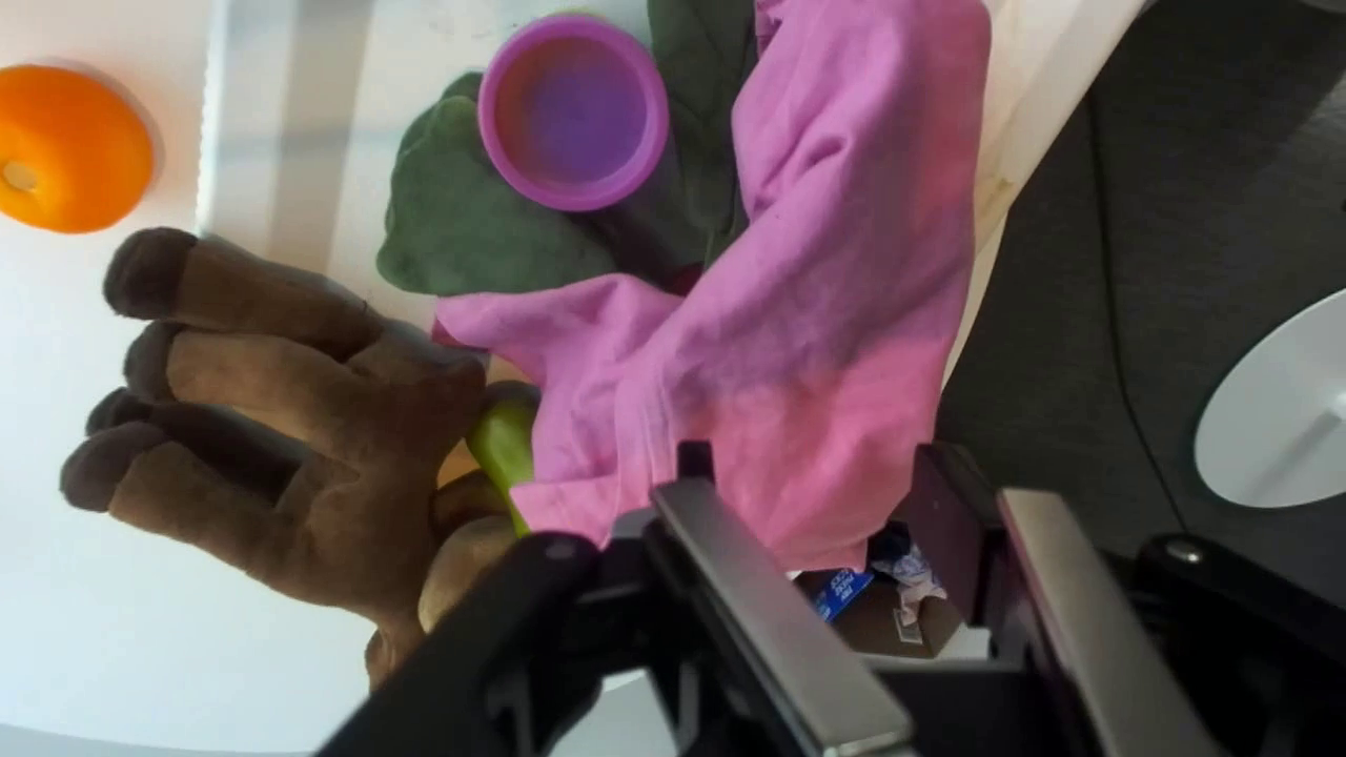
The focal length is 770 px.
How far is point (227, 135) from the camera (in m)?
0.25
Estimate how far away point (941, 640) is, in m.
1.60
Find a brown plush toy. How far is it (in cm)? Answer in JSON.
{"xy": [327, 421], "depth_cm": 26.1}
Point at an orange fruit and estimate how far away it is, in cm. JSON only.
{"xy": [75, 148], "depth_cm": 35.5}
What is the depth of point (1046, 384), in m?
1.43
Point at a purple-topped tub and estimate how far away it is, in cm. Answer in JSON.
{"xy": [573, 109], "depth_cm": 21.2}
